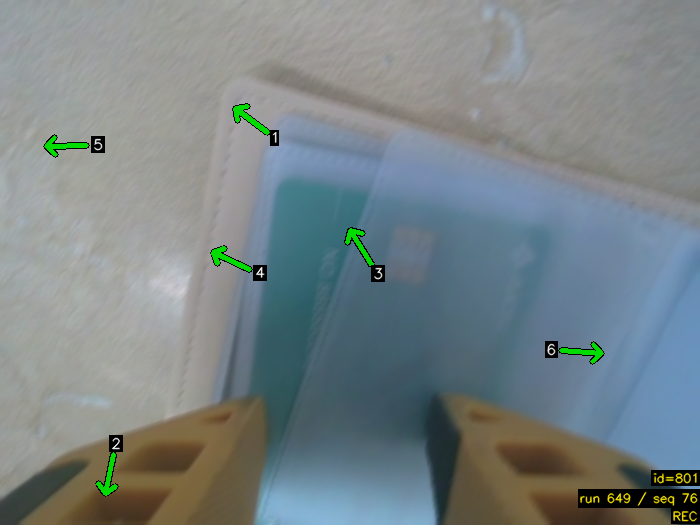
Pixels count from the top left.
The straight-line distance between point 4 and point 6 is 8.9 cm.
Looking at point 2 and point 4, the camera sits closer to point 2.
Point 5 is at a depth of 10.2 cm.
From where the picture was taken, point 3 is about 9.3 cm away.
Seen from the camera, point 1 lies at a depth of 9.3 cm.
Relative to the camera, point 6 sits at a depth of 9.1 cm.
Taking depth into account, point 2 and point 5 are 8.3 cm apart.
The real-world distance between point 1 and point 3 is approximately 3.7 cm.
